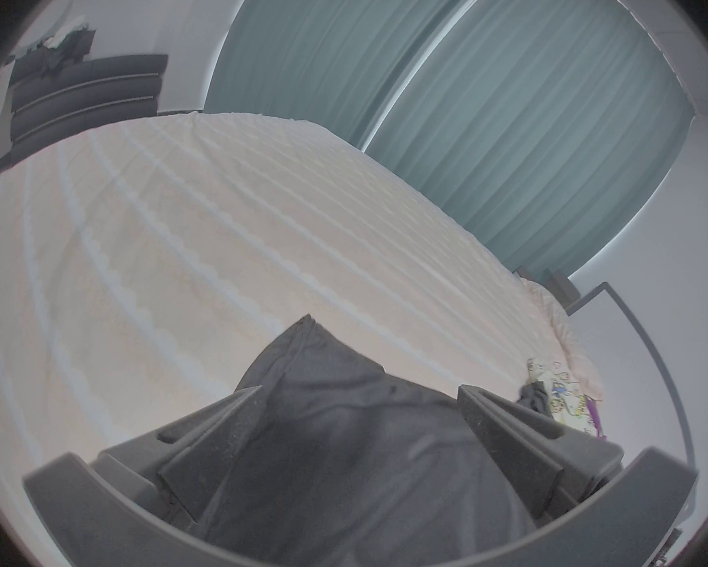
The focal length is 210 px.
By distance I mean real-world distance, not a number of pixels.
distance from point column 231, row 330 to point column 357, row 312 is roughly 0.147 meters
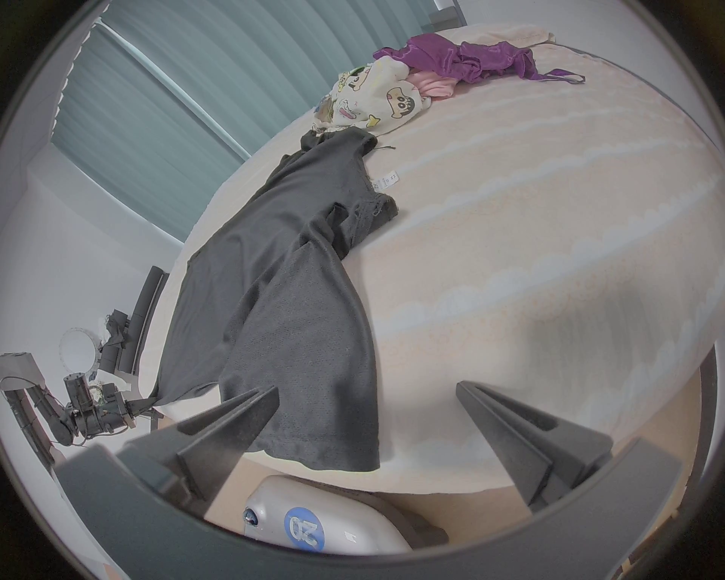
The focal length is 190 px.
distance from point column 316, row 332 to point column 474, row 443 is roughly 0.114 meters
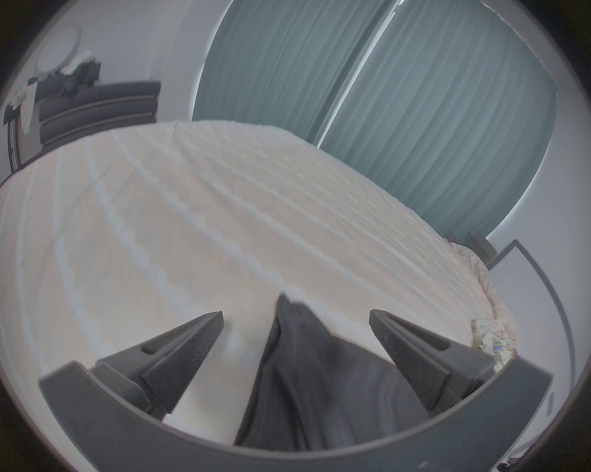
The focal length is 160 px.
distance from point column 168, row 119 to point column 402, row 264 is roughly 2.324 meters
